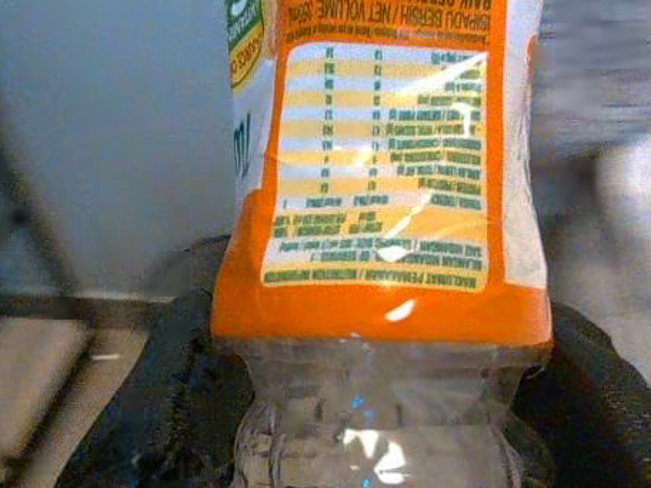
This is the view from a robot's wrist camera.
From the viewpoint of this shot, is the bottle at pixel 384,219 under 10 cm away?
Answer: Yes.
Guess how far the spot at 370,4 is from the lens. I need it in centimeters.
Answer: Approximately 7.1 cm.
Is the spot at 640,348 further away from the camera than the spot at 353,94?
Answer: Yes.
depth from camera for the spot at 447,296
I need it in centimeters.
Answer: Approximately 6.5 cm.
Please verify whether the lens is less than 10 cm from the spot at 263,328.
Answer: Yes.
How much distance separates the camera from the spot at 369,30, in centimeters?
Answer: Approximately 7.0 cm.
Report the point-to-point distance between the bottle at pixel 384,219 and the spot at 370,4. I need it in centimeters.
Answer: Approximately 2.6 cm.
